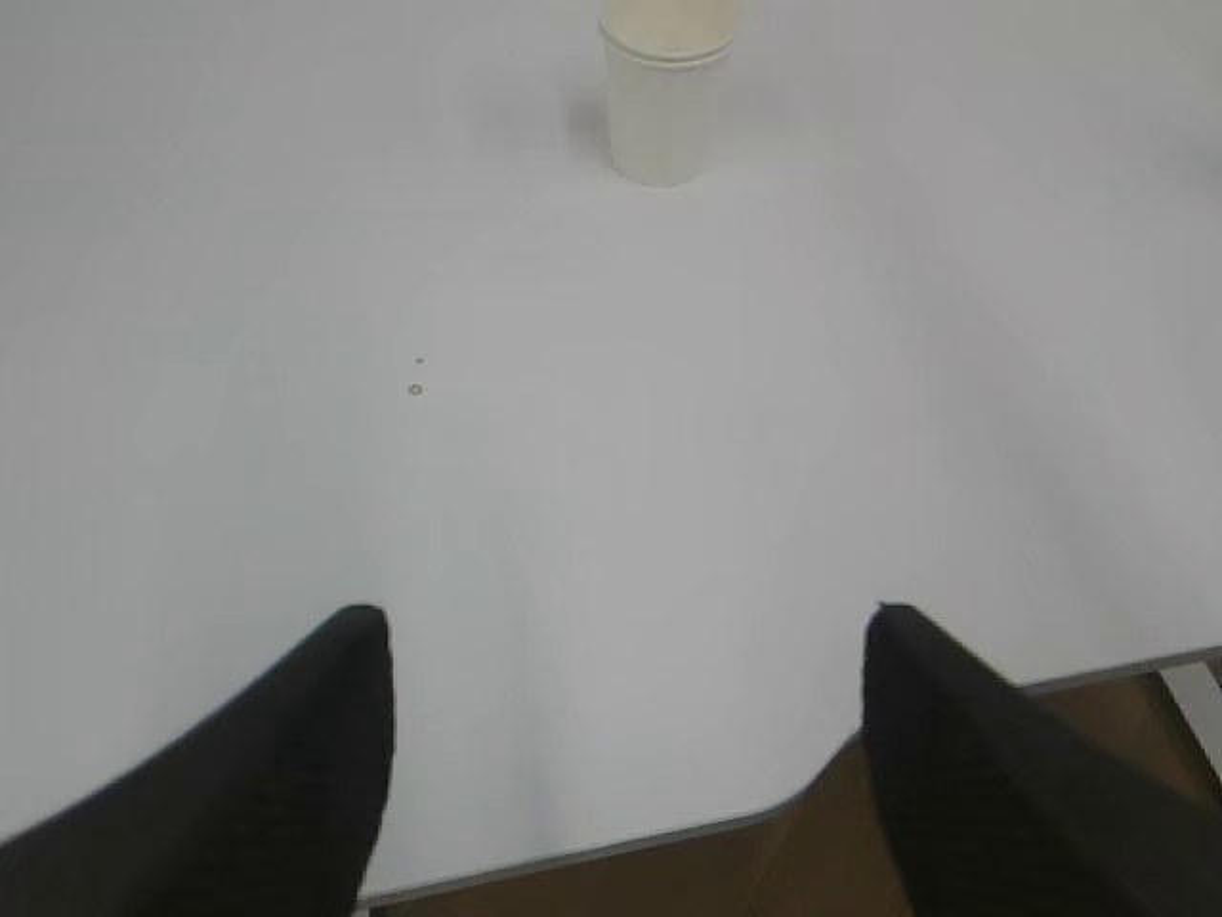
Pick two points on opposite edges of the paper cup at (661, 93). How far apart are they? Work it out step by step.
Real size ≈ 5.7 cm
Endpoints: (606, 93), (715, 93)
Size in the image = 715 - 606 = 109 px
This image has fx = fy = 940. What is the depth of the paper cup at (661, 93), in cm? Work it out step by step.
Depth = focal length · real size / size in the image = 940 · 5.7 / 109 = 49.2 cm
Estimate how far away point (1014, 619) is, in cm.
37.3
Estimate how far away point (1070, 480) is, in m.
0.413
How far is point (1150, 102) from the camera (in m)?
0.583
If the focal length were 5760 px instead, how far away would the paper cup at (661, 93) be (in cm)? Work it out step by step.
Depth = focal length · real size / size in the image = 5760 · 5.7 / 109 = 301.2 cm
